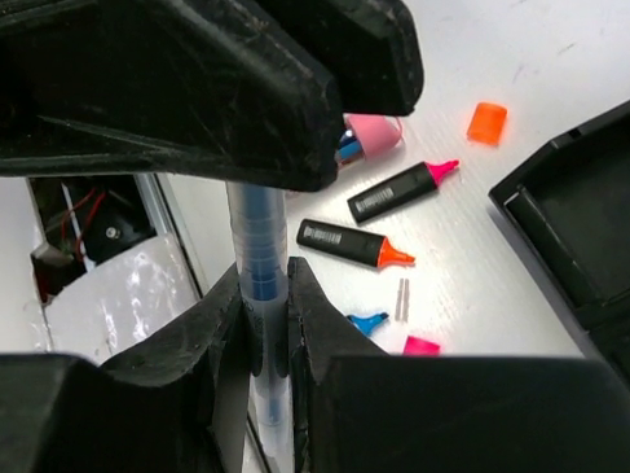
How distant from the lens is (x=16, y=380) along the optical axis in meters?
0.033

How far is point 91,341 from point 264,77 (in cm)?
45.4

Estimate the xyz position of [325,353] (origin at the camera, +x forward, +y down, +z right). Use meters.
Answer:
(0.080, 0.018, 0.001)

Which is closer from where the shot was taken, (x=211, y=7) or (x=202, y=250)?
(x=211, y=7)

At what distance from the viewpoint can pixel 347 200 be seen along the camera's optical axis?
442 mm

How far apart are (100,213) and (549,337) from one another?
0.406 metres

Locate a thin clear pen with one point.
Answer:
(258, 235)

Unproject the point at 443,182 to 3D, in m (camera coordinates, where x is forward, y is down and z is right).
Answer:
(0.436, -0.047, 0.109)

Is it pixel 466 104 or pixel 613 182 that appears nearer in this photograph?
pixel 613 182

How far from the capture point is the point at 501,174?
1.408 ft

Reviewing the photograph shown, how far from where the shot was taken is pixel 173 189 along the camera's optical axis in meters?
0.483

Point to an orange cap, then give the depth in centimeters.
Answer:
(489, 122), 43.2 centimeters

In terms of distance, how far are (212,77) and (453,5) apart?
48.3cm

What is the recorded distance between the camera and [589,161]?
403mm

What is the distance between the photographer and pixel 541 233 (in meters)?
0.373

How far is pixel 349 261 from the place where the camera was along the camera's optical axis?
0.434 meters

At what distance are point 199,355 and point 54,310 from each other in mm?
457

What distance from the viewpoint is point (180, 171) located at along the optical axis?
81mm

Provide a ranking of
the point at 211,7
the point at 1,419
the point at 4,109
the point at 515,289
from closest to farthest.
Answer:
the point at 1,419
the point at 211,7
the point at 4,109
the point at 515,289
